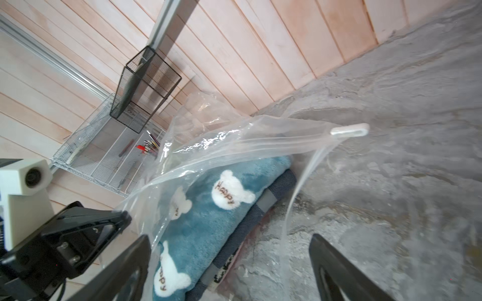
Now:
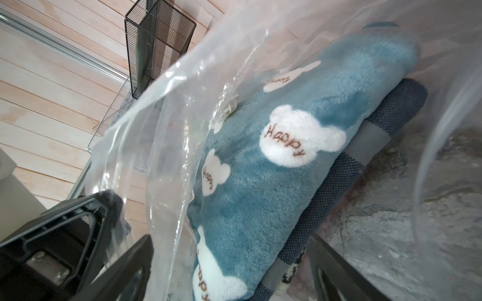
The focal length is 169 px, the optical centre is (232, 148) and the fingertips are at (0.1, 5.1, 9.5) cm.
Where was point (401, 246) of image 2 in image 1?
[277, 258]
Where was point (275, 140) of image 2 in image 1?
[220, 192]
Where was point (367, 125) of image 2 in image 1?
[267, 191]
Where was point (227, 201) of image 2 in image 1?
[187, 225]
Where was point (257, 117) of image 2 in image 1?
[213, 172]
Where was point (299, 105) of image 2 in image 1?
[236, 174]
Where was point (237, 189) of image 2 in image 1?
[194, 218]
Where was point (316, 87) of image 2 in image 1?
[245, 166]
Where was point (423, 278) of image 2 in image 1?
[281, 274]
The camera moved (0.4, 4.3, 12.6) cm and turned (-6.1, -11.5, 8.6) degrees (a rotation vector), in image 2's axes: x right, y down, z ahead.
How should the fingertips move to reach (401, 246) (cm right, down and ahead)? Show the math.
In image 1: (277, 258)
Lens distortion: small
With the camera's turn undone = (277, 258) rotated by (6.1, 11.5, -8.6) degrees = (327, 231)
Disparity in x = 327 - 401 = -74 px
Pixels from centre = 327 - 232 = 95 px
Depth = (focal length · move right - pixels from centre · move ahead) / disparity = (169 · 0.4 - 95 · 12.6) / (-74) = (67.6 - 1197) / (-74) = -1129.4 / (-74) = 15.3 cm
Right of the camera ≈ 15.4 cm
Down from the camera ≈ 8.3 cm
From the fingertips = (right, down, depth) - fingertips = (15.4, 8.3, 15.3) - (0.1, 5.1, 9.5) = (15.3, 3.2, 5.8) cm
Is that point where the fingertips would close? no
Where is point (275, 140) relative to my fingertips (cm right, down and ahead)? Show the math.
In image 1: (220, 192)
Lens distortion: small, but non-square pixels can throw off triangulation
Depth ≈ 16.2 cm
Right of the camera = (x - centre x) · depth / focal length = (275 - 232) · 16.2 / 169 = 4.1 cm
Down from the camera = (y - centre y) · depth / focal length = (140 - 148) · 16.2 / 169 = -0.8 cm
From the fingertips = (right, down, depth) - fingertips = (4.1, -0.8, 16.2) - (0.1, 5.1, 9.5) = (4.0, -5.9, 6.7) cm
Is that point where the fingertips would close? no
